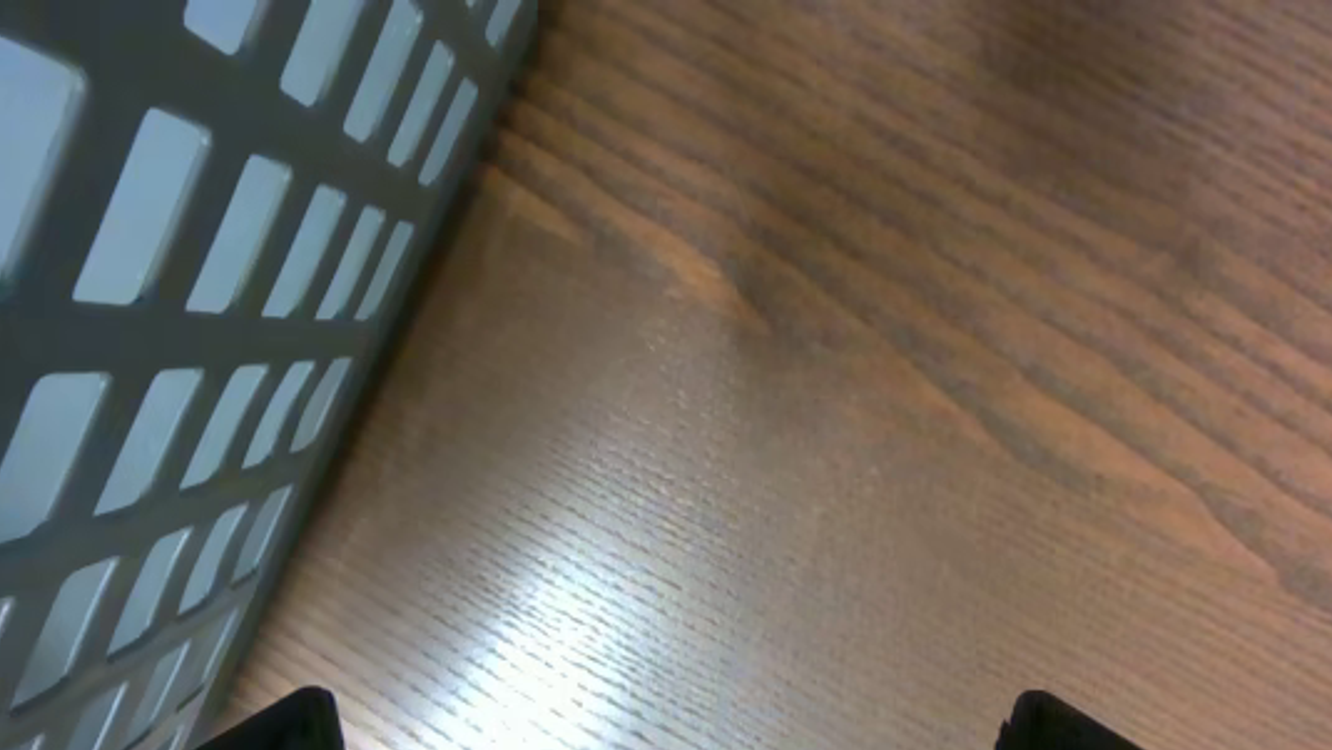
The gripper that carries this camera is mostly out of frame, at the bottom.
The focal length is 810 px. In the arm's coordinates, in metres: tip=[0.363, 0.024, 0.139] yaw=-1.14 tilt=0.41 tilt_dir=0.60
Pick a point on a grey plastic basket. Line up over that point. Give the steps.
Grey plastic basket: at (90, 434)
Where the gripper would land: (694, 536)
Offset right in the image ~ -0.083 m
Offset up in the image ~ 0.034 m
Image right, in the arm's axes = (cos(yaw), sin(yaw)) = (cos(-1.14), sin(-1.14)) = (0.418, -0.909)
Image up, in the arm's axes = (-sin(yaw), cos(yaw)) = (0.909, 0.418)
Move = offset right * image right + offset up * image up = -0.083 * (0.418, -0.909) + 0.034 * (0.909, 0.418) = (-0.004, 0.090) m
New position = tip + move = (0.363, 0.024) + (-0.004, 0.090) = (0.359, 0.114) m
Length of the move = sqrt((-0.004)**2 + 0.090**2) = 0.090 m
Already lined up (within 0.02 m)? 0.090 >= 0.02, so no
